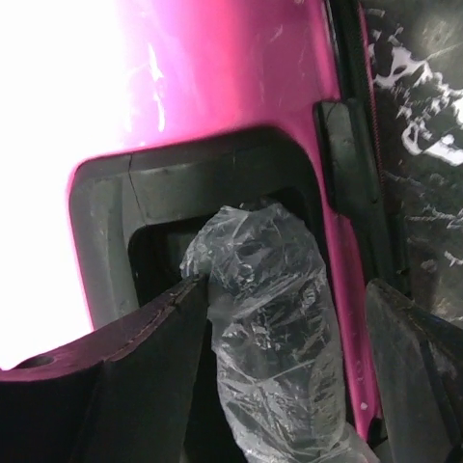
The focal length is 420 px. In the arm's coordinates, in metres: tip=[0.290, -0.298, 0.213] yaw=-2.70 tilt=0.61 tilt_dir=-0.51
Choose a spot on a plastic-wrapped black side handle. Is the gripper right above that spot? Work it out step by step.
Plastic-wrapped black side handle: pixel (266, 317)
Where the gripper would land: (284, 285)
Gap right in the picture: about 0.001 m
Gap up in the picture: about -0.004 m
Picture right, in the arm's axes = (cos(yaw), sin(yaw)) = (cos(-2.70), sin(-2.70)) = (-0.904, -0.427)
Picture up, in the arm's axes = (-sin(yaw), cos(yaw)) = (0.427, -0.904)
Move = gap right * picture right + gap up * picture up = 0.001 * (-0.904, -0.427) + (-0.004) * (0.427, -0.904) = (-0.003, 0.003) m
Goal = tip + move = (0.290, -0.298) + (-0.003, 0.003) = (0.287, -0.295) m
Distance to move = sqrt((-0.003)^2 + 0.003^2) = 0.004 m
Lined up (within 0.02 m)? 0.004 < 0.02, so yes
